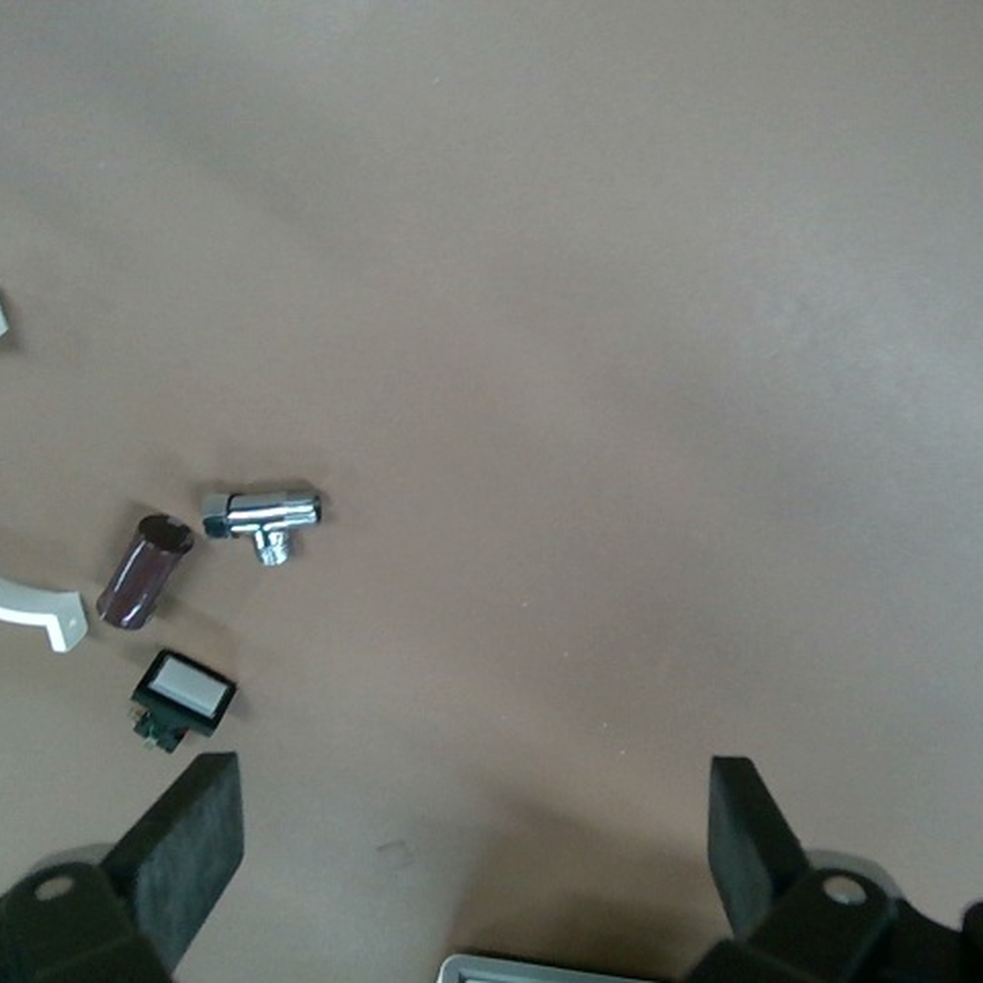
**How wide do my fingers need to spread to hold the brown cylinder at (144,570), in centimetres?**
The brown cylinder at (144,570): about 2.5 cm.

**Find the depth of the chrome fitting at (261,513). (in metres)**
Its depth is about 0.407 m.

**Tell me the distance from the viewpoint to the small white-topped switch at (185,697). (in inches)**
Somewhere near 17.8 in.

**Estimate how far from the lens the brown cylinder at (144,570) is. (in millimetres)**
Estimated at 414 mm.

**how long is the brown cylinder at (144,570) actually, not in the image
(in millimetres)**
My estimate is 67 mm.

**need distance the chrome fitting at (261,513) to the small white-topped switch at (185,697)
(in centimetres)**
approx 12.9 cm

